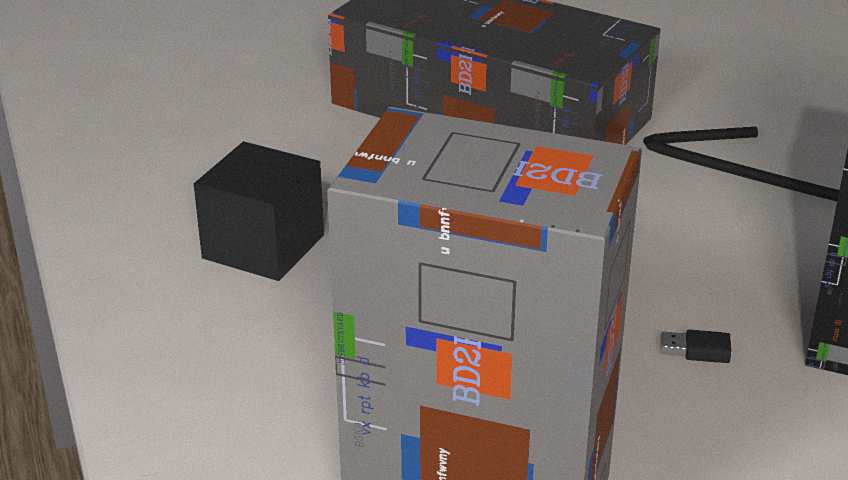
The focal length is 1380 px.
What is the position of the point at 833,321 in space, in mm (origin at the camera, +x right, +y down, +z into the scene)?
(191, 38, 646)

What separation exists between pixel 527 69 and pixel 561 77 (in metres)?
0.02

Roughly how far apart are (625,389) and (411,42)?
0.900ft

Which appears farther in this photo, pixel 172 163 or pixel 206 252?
pixel 172 163

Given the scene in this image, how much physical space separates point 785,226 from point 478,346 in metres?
0.32

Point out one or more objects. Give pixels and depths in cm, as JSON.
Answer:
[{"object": "box", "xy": [479, 300], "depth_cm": 49.1}]

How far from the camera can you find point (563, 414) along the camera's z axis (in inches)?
19.98

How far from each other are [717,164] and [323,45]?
293 mm

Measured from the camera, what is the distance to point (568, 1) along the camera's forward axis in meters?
1.01

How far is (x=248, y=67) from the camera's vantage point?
36.44 inches

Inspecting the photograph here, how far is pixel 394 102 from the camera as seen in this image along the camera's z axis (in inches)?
33.63

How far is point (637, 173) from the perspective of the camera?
510 millimetres

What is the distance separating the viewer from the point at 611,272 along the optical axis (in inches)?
19.31

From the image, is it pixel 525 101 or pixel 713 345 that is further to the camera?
pixel 525 101

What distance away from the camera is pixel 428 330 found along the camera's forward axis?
0.51 metres

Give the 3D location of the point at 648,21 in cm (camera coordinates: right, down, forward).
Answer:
(16.0, -15.5, 98.4)

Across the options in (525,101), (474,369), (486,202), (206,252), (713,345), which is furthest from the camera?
(525,101)

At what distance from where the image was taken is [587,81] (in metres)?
0.77
